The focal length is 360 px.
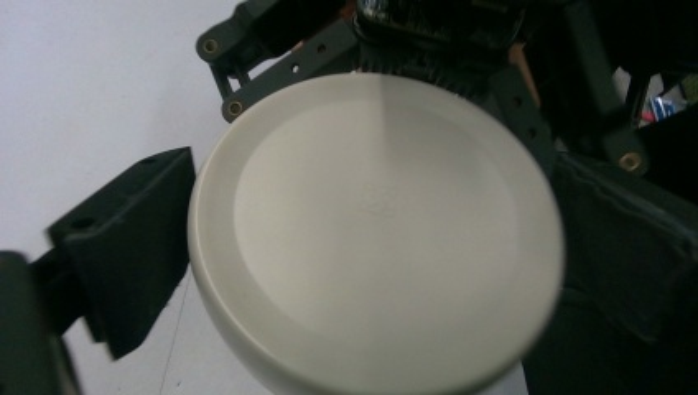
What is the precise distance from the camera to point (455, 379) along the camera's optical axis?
6.7 centimetres

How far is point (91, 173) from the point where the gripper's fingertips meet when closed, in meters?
0.243

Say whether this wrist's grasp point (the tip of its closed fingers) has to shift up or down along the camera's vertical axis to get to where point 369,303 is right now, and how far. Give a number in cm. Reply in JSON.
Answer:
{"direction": "down", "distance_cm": 2.7}

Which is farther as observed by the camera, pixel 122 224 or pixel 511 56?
pixel 511 56

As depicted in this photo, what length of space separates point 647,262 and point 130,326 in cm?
9.6

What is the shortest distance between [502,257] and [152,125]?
0.289 meters

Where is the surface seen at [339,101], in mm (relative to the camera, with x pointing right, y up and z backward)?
(-2, 25, -92)

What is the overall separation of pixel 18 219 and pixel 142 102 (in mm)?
121

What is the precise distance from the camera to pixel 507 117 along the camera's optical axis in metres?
0.093

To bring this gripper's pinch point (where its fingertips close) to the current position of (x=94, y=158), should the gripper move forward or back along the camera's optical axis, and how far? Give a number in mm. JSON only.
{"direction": "forward", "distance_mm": 156}

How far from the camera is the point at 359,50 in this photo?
3.69 inches

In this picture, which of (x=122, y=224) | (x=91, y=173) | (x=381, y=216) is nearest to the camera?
(x=122, y=224)

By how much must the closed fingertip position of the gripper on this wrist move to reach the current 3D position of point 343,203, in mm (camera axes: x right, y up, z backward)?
(-6, -6, 24)

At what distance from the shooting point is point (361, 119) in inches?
3.58

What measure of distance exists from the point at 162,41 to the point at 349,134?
331 mm

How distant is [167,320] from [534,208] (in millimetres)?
208

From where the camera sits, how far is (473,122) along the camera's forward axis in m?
0.091

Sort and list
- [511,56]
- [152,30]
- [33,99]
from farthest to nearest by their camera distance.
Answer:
[152,30] > [33,99] > [511,56]

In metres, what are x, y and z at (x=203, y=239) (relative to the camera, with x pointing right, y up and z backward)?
(-0.030, -0.008, -0.073)

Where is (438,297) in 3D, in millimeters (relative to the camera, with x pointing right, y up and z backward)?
(19, -21, -75)

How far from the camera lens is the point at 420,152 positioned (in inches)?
3.52

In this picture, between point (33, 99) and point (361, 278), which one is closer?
point (361, 278)

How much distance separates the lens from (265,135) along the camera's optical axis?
0.086 meters

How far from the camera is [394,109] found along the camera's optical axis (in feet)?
0.304

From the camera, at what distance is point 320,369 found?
0.066 meters

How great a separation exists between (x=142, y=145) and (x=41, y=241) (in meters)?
0.090

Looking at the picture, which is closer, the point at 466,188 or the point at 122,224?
the point at 122,224
